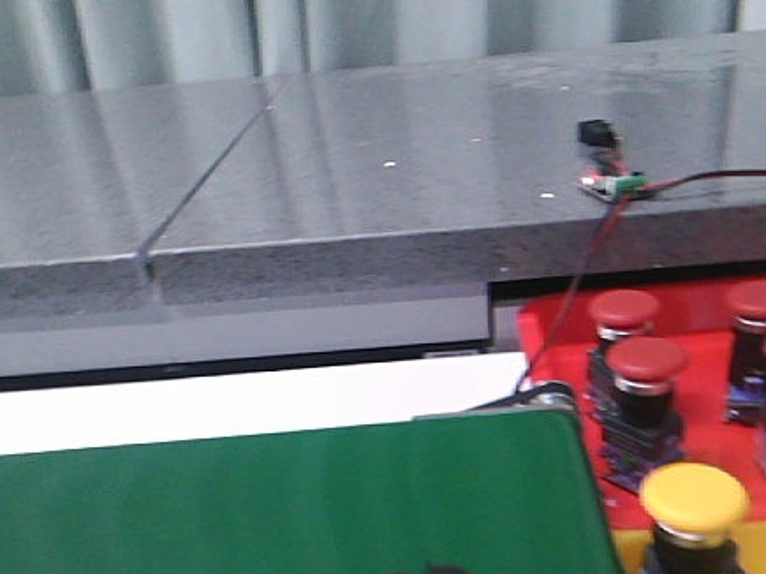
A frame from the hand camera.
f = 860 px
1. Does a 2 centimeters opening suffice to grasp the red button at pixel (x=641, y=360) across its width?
No
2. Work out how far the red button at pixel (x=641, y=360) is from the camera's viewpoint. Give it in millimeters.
About 416 millimeters from the camera.
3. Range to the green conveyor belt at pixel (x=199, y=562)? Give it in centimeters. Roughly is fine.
Close to 33 centimeters.
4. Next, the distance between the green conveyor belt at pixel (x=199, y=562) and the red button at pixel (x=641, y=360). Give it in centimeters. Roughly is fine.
Looks like 22 centimeters.
